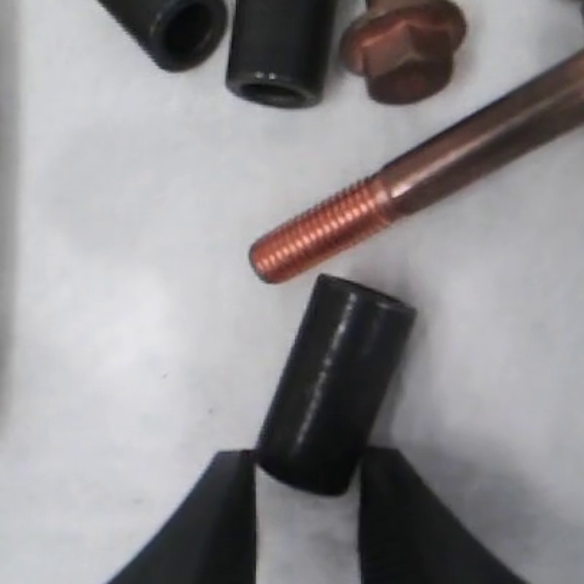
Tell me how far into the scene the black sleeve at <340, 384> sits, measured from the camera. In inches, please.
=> 4.7 inches
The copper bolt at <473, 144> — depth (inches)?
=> 4.7 inches
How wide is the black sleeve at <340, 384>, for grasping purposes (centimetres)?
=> 1.8 centimetres
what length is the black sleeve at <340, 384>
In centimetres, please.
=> 3.6 centimetres
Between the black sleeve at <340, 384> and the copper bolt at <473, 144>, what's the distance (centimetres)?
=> 4.6 centimetres
